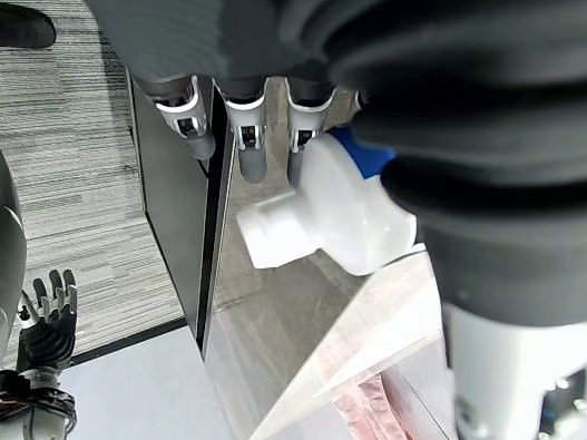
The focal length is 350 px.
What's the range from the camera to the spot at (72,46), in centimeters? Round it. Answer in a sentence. Along the camera's viewing axis, the spot at (72,46) is 66 centimeters out.
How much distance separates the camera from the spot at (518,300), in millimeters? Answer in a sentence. The estimated depth of the spot at (518,300) from the camera is 59 millimeters.
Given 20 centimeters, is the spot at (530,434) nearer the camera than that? yes
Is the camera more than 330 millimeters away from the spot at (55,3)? yes
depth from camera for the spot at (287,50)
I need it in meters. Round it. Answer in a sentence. The spot at (287,50) is at a depth of 0.07 meters.
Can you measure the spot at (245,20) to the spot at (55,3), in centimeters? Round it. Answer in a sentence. The distance separating the spot at (245,20) and the spot at (55,3) is roughly 75 centimeters.
